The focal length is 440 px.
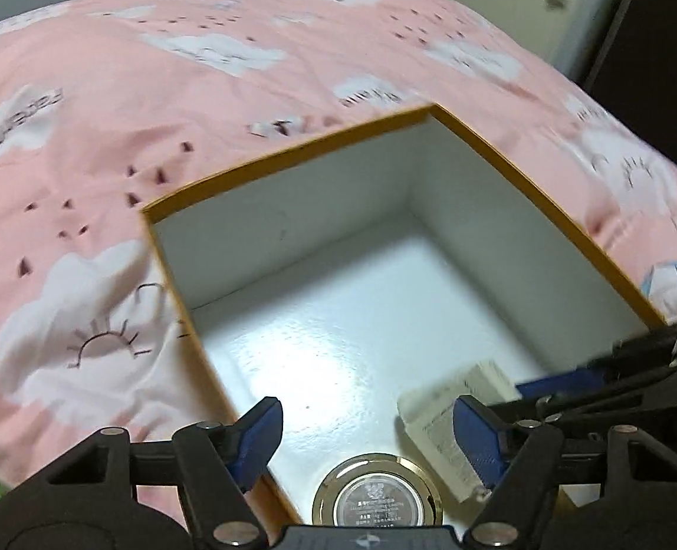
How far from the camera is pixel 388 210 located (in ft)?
1.186

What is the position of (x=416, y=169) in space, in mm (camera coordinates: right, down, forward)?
(61, -84, 340)

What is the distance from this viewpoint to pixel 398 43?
0.815 metres

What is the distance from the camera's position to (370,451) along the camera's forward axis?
25.8 centimetres

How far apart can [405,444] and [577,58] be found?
85.42 inches

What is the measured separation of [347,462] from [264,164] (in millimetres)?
180

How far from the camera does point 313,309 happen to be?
31.8 centimetres

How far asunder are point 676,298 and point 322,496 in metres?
0.290

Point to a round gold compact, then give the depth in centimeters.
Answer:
(378, 500), 22.5 centimeters

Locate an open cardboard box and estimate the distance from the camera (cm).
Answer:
(559, 213), 23.8 cm

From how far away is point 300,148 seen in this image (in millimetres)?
260

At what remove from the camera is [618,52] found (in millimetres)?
1536

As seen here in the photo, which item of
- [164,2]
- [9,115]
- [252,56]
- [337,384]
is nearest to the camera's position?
[337,384]

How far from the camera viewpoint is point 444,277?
34.2 centimetres

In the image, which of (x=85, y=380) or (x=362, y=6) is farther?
(x=362, y=6)

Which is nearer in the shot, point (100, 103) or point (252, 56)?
point (100, 103)

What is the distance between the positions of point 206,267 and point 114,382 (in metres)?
0.098

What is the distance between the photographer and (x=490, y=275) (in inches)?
12.71

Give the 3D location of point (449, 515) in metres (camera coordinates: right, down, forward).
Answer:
(0.065, 0.144, 0.230)

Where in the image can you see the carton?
(448, 414)
